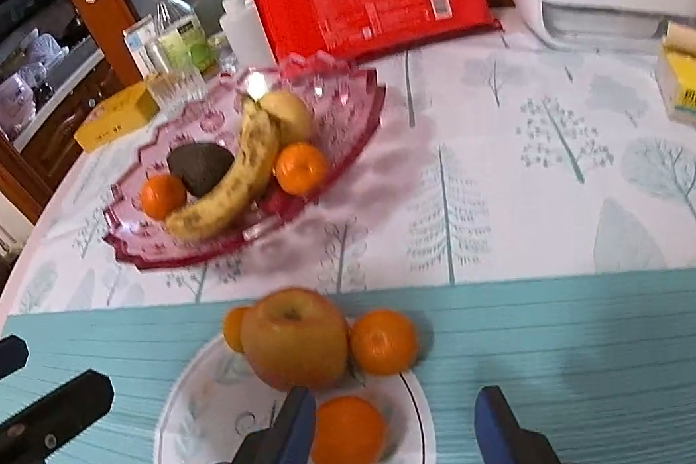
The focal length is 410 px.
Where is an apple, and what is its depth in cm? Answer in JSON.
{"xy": [295, 335], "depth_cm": 20.9}
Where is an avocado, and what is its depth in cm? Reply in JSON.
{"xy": [199, 164], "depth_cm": 32.8}
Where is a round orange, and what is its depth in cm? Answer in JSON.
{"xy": [350, 427], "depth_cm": 19.8}
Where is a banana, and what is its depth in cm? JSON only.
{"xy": [214, 212], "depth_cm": 29.0}
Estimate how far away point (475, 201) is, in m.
0.306
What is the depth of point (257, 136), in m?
0.290
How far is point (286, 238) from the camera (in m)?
0.324
